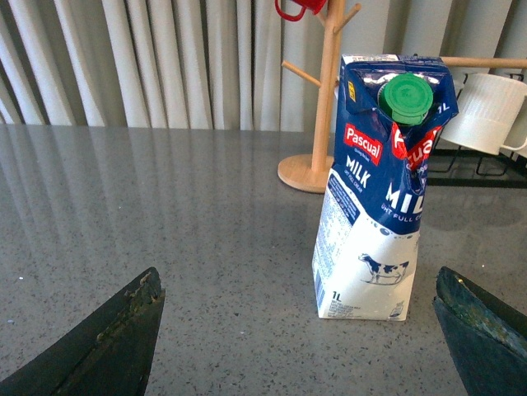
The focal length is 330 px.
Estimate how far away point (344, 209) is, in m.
0.254
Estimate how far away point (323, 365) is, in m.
0.240
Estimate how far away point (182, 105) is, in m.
0.701
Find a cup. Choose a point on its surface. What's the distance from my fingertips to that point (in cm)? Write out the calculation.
Where the fingertips would meet: pixel (292, 272), depth ≈ 10.2 cm
Cup: pixel (491, 99), depth ≈ 43.8 cm
Ahead = object depth - fingertip depth = 43.8 - 10.2 = 33.6 cm
Right of the fingertips ≈ 29.8 cm
Down from the fingertips ≈ -16.1 cm
Total distance = √(ahead² + right² + down²) = √(33.6² + 29.8² + (-16.1)²) = 47.7 cm
